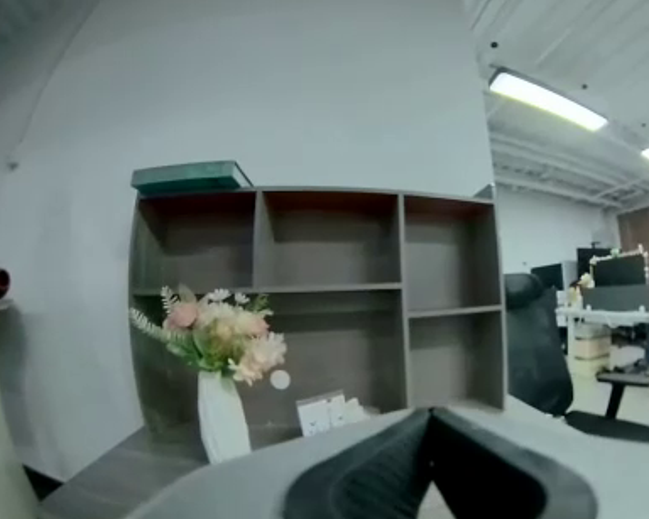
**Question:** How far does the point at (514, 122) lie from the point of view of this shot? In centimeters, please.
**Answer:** 197.1 cm

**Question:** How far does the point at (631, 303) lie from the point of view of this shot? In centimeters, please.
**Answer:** 106.4 cm

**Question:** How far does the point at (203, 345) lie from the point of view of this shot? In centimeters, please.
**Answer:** 36.3 cm

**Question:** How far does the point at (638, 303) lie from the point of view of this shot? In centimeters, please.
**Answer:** 99.8 cm

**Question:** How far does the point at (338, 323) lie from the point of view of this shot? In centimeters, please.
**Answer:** 63.8 cm

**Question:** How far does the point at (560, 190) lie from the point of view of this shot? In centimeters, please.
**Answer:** 272.5 cm

